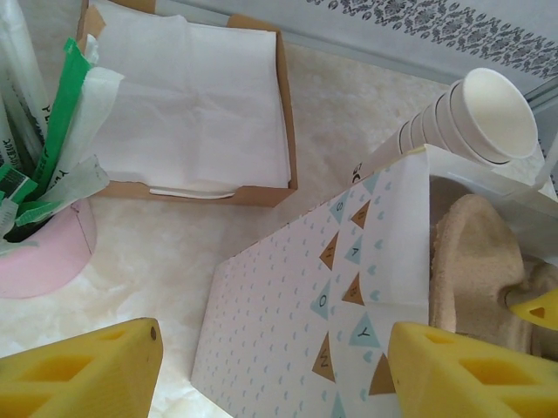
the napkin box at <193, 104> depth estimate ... 13.5 inches
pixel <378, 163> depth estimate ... 15.1 inches
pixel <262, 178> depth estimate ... 13.5 inches
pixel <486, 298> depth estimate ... 6.5 inches
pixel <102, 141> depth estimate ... 11.8 inches
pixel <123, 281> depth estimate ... 12.3 inches
